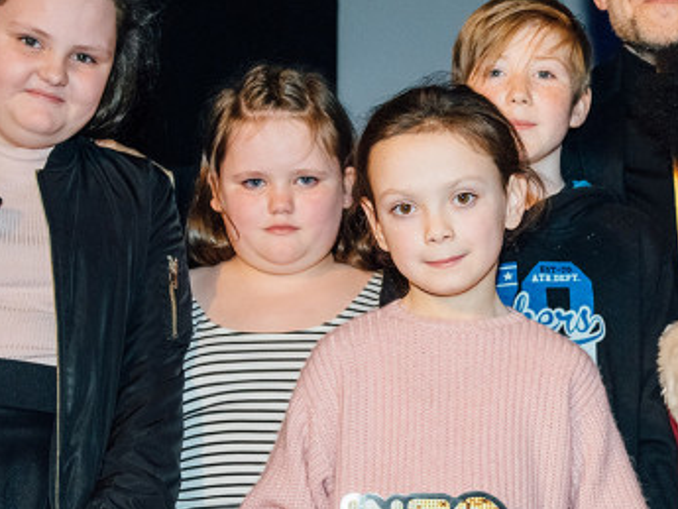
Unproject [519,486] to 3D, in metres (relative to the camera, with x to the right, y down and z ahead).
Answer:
(0.21, 0.27, 1.72)

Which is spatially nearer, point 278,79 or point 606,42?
point 278,79

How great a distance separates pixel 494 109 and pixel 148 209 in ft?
2.08

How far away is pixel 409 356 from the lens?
1.82 meters

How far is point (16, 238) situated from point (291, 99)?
47cm

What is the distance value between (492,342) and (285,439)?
0.91 feet

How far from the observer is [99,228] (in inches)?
88.5

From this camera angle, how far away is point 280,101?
2366 millimetres

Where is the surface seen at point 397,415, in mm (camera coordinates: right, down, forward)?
(70, 191, 1769)

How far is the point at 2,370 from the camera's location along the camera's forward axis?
6.92 ft

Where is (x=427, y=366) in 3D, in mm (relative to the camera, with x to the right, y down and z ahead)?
(107, 135, 1802)

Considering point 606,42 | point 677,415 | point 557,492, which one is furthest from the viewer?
point 606,42

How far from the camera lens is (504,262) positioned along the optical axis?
7.64ft

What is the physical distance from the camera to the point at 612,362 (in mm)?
2215

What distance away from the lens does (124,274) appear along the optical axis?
88.1 inches

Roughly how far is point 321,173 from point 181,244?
0.24 meters

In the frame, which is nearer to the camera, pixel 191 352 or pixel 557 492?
pixel 557 492

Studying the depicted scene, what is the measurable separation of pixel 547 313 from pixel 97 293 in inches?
26.0

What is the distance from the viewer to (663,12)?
272 cm

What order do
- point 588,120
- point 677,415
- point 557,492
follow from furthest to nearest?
point 588,120 → point 677,415 → point 557,492

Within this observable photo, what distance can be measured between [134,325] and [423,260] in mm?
601

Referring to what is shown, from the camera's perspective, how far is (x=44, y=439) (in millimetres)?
2105

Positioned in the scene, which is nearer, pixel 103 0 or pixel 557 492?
pixel 557 492
